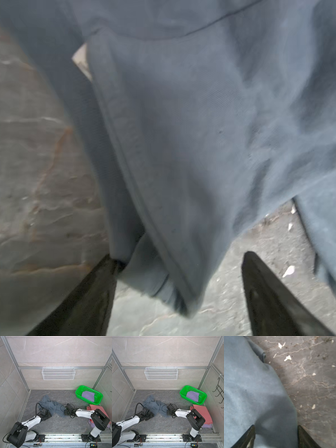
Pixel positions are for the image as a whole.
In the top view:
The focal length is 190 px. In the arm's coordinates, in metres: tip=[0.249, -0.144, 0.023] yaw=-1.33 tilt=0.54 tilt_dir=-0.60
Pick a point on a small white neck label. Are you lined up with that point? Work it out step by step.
Small white neck label: at (82, 62)
Going straight down, the gripper lands at: (166, 251)
Gap right in the picture ≈ -0.039 m
Gap up in the picture ≈ 0.089 m
Picture right, in the arm's axes = (cos(yaw), sin(yaw)) = (cos(-1.33), sin(-1.33)) = (0.238, -0.971)
Picture up, in the arm's axes = (-sin(yaw), cos(yaw)) = (0.971, 0.238)
Move = gap right * picture right + gap up * picture up = -0.039 * (0.238, -0.971) + 0.089 * (0.971, 0.238) = (0.077, 0.059) m
New position = tip + move = (0.249, -0.144) + (0.077, 0.059) = (0.326, -0.085) m
Distance to move = sqrt(0.077^2 + 0.059^2) = 0.097 m
Lined up (within 0.02 m)? 0.097 >= 0.02, so no
